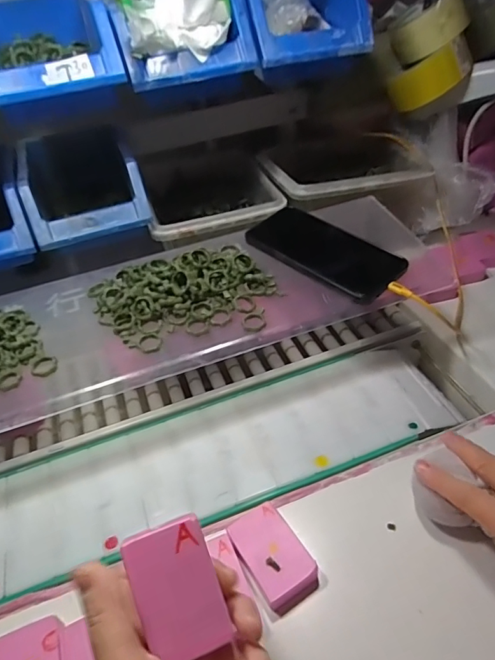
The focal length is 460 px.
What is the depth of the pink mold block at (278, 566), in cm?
35.5
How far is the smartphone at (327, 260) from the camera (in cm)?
47.4
